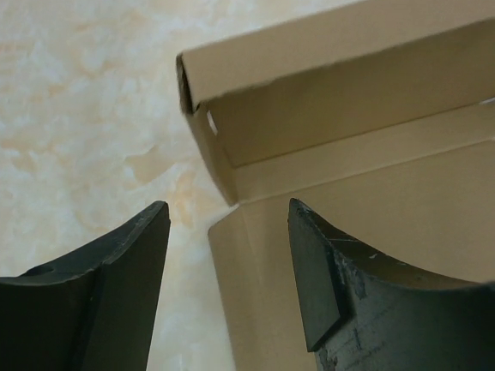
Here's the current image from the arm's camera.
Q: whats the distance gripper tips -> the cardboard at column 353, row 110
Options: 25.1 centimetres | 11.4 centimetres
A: 11.4 centimetres
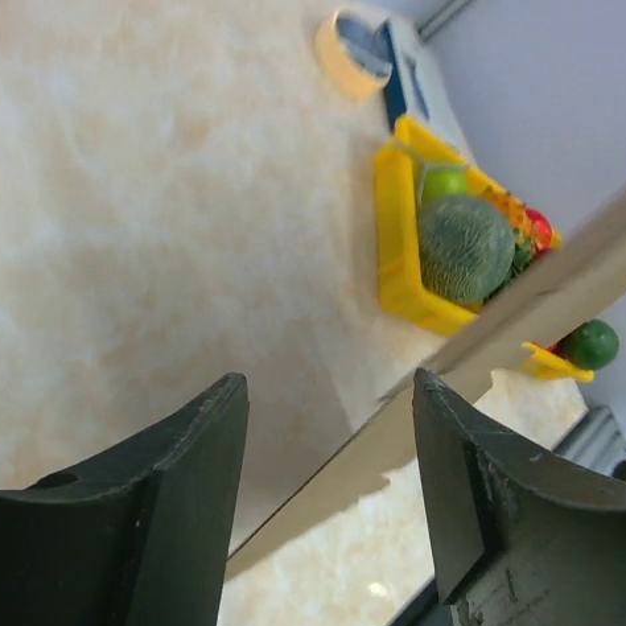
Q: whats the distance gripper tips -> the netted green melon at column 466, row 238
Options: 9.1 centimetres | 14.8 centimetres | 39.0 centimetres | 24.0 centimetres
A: 39.0 centimetres
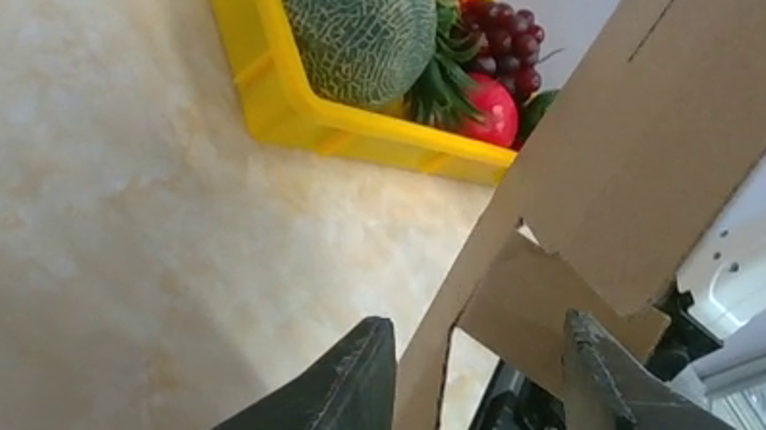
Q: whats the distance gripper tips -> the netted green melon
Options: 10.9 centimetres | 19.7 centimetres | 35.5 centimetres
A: 35.5 centimetres
